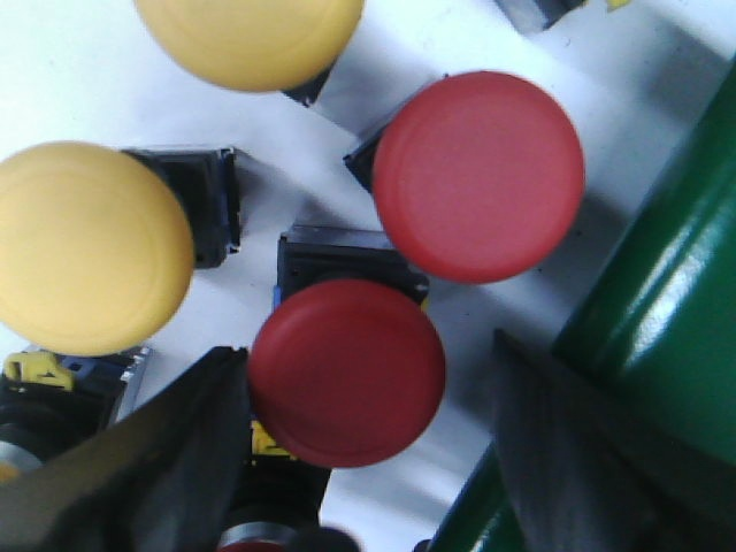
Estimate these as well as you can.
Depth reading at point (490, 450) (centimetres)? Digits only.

13.3

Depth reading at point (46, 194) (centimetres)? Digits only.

9.5

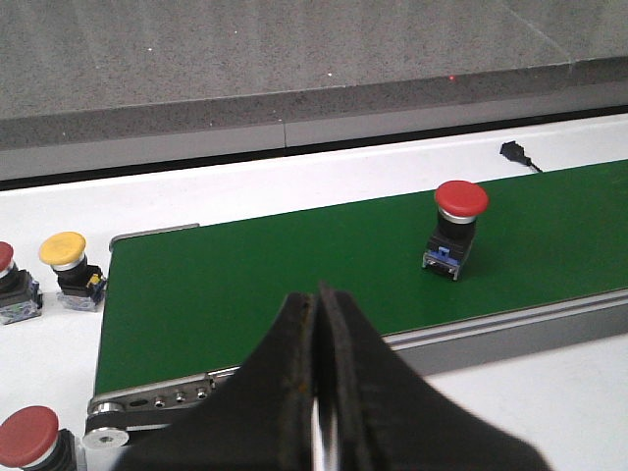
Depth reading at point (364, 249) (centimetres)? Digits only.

41.8

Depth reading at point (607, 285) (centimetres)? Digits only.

38.2

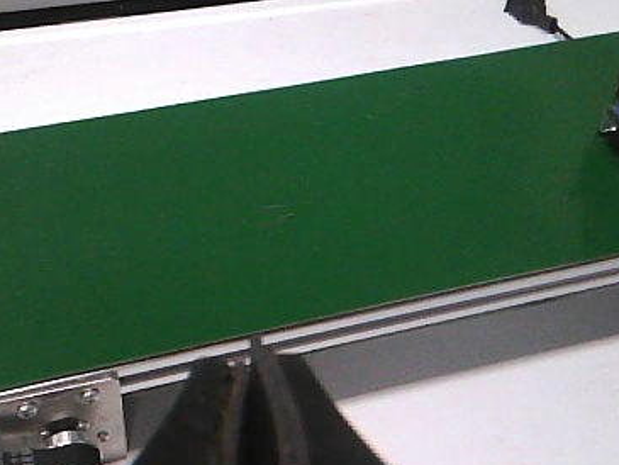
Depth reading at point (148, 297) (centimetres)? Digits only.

34.8

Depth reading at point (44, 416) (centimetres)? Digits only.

32.4

